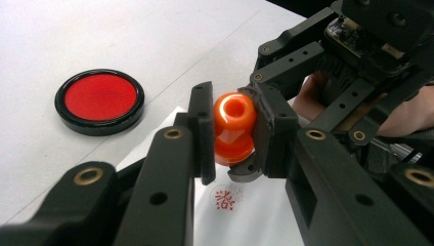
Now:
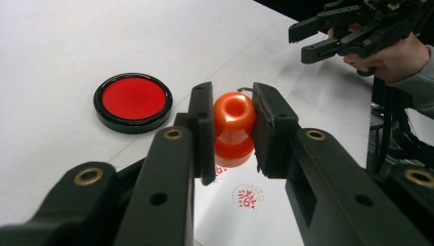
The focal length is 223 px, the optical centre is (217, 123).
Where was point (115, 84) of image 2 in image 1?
[80, 82]
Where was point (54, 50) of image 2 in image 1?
[12, 46]
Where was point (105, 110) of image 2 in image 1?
[68, 111]
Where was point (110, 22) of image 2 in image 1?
[77, 13]
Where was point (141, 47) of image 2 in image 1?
[113, 41]
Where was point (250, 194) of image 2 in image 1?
[228, 195]
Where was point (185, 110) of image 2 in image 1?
[160, 107]
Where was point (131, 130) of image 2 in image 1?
[97, 132]
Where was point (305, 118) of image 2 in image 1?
hidden
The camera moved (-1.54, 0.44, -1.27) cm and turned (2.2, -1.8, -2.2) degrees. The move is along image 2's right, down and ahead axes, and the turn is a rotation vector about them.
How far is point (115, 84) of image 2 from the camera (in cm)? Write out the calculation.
In image 1: (80, 82)
Lens distortion: small
Corrected for the turn = (80, 82) rotated by (-2.2, 1.8, 2.2) degrees = (92, 87)
Parallax in x = 92 - 115 = -23 px
Pixels from centre = 92 - 217 = -125 px
Depth = (focal length · move right - pixels from centre · move ahead) / parallax = (223 · (-1.54) - (-125) · (-1.27)) / (-23) = (-343.42 - 158.75) / (-23) = -502.17 / (-23) = 21.8 cm
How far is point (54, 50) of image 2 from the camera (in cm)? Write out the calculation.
In image 1: (12, 46)
Lens distortion: small
Corrected for the turn = (12, 46) rotated by (-2.2, 1.8, 2.2) degrees = (30, 50)
Parallax in x = 30 - 54 = -24 px
Pixels from centre = 30 - 217 = -187 px
Depth = (focal length · move right - pixels from centre · move ahead) / parallax = (223 · (-1.54) - (-187) · (-1.27)) / (-24) = (-343.42 - 237.49) / (-24) = -580.91 / (-24) = 24.2 cm
